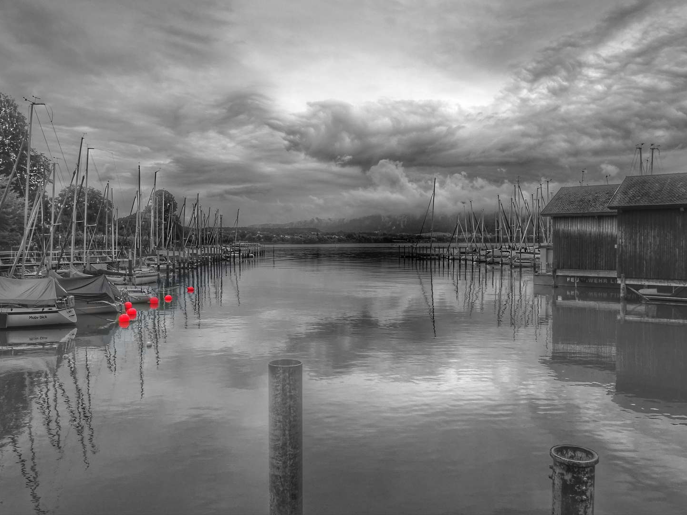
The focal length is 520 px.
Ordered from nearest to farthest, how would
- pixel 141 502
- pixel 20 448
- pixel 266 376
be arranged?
pixel 141 502 → pixel 20 448 → pixel 266 376

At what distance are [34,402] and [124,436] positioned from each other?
186 inches

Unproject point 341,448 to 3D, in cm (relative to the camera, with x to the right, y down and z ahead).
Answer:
(-3, 439, 1197)

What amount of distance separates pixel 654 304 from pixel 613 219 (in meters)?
8.96

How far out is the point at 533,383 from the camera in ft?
56.3

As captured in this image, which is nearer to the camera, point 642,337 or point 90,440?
point 90,440

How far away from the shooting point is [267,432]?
13.1 m

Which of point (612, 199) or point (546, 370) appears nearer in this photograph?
point (546, 370)

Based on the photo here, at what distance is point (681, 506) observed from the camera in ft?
30.0

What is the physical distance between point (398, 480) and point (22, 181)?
81.5 metres

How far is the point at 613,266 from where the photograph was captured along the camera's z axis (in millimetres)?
42889

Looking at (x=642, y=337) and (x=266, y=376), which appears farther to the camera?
(x=642, y=337)

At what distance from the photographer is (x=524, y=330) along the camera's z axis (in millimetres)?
27497

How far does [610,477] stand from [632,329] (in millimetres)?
19732

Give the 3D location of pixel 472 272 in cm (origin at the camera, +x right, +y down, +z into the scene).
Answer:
(1940, 228, 7794)

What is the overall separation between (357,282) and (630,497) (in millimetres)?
52368

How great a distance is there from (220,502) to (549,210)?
4243 centimetres

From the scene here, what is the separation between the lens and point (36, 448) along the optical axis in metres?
12.2

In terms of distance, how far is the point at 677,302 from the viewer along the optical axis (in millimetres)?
36686

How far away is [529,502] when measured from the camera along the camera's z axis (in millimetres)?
9415

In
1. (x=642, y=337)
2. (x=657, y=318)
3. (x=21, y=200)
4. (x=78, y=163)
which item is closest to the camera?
(x=642, y=337)

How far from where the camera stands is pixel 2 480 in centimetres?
1052

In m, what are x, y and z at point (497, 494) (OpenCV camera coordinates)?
(2.91, 4.49, 9.77)
